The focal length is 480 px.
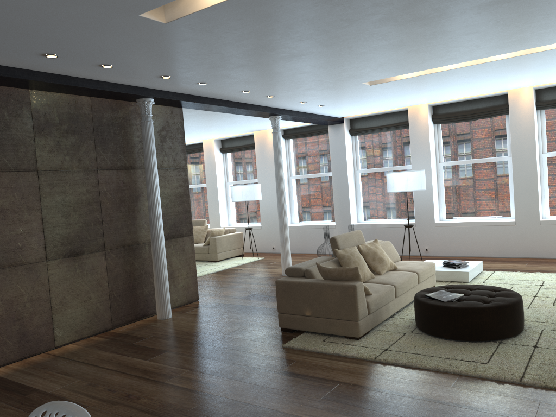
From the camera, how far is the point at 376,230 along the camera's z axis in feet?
33.6

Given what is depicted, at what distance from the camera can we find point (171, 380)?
4239mm

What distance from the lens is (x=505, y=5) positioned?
4059mm

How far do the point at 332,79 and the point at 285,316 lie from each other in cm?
319

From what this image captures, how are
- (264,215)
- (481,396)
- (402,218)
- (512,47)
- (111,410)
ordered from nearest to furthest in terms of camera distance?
(481,396), (111,410), (512,47), (402,218), (264,215)

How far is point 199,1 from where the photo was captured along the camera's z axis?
3632mm

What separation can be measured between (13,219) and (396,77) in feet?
17.0

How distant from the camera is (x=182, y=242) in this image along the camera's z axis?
278 inches

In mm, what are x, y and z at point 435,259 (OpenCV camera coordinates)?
(3025, 977, 9267)

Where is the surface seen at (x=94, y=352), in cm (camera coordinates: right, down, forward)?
(-199, 155, 520)

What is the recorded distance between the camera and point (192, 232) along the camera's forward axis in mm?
7230

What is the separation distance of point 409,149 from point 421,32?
18.5 feet

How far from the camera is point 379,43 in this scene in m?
4.88

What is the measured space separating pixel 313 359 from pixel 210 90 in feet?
12.7

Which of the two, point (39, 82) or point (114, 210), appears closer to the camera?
point (39, 82)

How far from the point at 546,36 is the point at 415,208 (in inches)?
196

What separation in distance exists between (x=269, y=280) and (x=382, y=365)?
4.32m

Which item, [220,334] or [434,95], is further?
[434,95]

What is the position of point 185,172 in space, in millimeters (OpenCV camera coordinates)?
(-1376, -537, 7158)

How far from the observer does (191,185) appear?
45.2ft

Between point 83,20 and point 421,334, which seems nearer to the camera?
point 83,20

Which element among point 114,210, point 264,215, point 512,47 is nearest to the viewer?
point 512,47

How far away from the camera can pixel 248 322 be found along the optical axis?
5.90 meters
